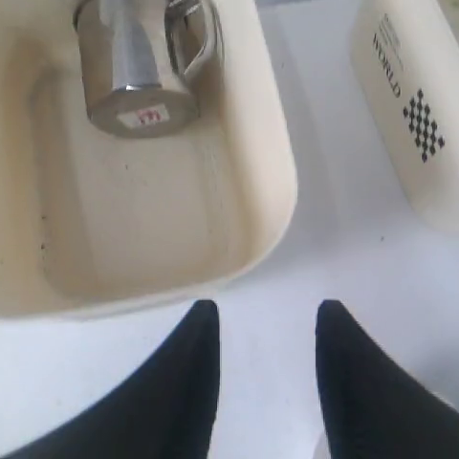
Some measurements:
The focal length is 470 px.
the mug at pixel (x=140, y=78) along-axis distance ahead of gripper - 22.7 centimetres
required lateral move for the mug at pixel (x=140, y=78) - left
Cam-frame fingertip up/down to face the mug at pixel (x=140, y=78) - up
